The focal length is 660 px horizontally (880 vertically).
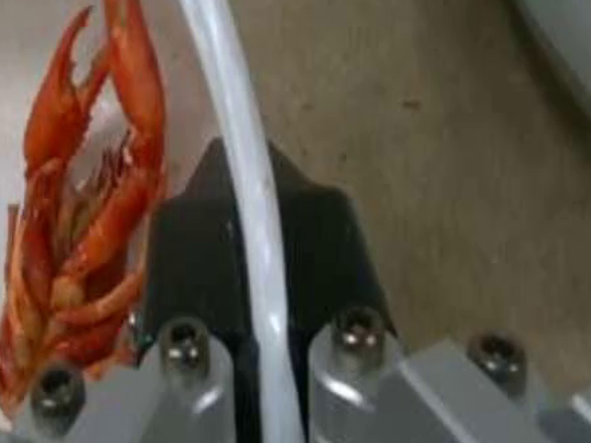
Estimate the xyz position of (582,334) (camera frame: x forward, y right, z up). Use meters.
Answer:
(0.730, 0.284, -0.083)

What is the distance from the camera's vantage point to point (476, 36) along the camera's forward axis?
0.77 m

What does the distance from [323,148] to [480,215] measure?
0.18 metres

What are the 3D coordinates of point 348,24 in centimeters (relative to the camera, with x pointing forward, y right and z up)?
(81.6, 6.4, 18.2)

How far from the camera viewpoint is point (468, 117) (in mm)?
772

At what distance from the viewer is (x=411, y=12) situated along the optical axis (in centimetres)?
79.4

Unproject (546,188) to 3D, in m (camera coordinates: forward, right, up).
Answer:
(0.746, 0.260, 0.029)

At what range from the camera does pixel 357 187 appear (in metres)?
0.81

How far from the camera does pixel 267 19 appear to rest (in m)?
0.85

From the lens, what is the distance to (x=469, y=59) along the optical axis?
0.77 meters

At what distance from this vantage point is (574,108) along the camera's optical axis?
0.74 metres

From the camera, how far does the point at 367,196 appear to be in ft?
2.63

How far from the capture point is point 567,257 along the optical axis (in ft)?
2.42
